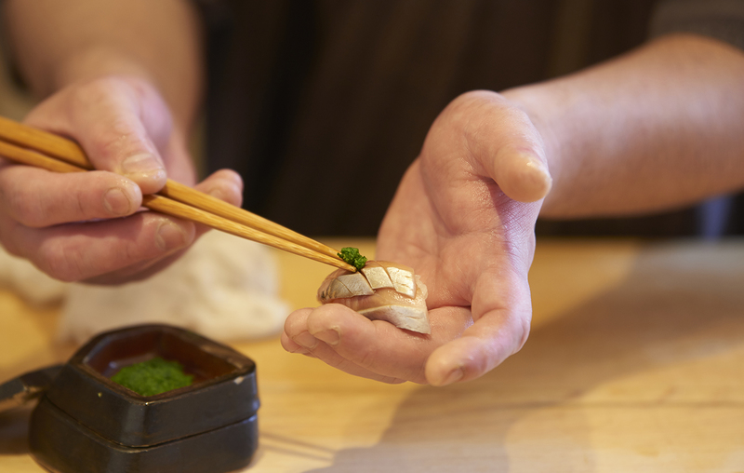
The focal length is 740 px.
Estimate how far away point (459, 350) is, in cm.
29.3
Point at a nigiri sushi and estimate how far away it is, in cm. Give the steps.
Pixel: (380, 294)
Edges: (325, 279), (425, 305)
Size in pixels = sqrt((425 - 325)^2 + (305 - 279)^2) = 103 px
Real size: about 5.0 cm
Depth = focal length * real size / size in pixels = 740 * 5.0 / 103 = 35.9 cm
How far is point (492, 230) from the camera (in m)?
0.357
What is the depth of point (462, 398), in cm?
45.5
